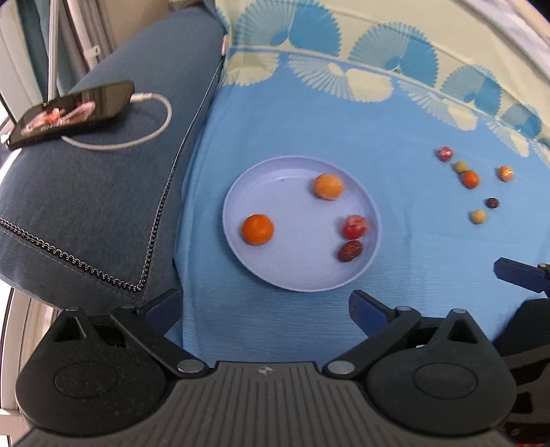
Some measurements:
- Claim one: the paler wrapped orange fruit @ (328, 186) is bigger than the lilac plate @ (275, 268). Claim two: the lilac plate @ (275, 268) is bigger than the paler wrapped orange fruit @ (328, 186). Which claim is false, claim two or claim one?
= claim one
- From the camera's view, a person staring at the orange tangerine @ (258, 229) hears 'look at the dark red date @ (350, 251)'. Which way do they turn, right or left?
= right
- If you widened the canvas to add room next to the phone @ (72, 113) on the side away from the dark red date @ (350, 251), which edge would you extend, right or left?
= left
- If the phone @ (72, 113) and the paler wrapped orange fruit @ (328, 186) were both pushed leftward across the camera's view, which of the phone @ (72, 113) or the paler wrapped orange fruit @ (328, 186) would be in the lead?
= the phone
- If fog creeps into the image from the top edge, which of the phone @ (72, 113) or the dark red date @ (350, 251) is swallowed first?
= the phone
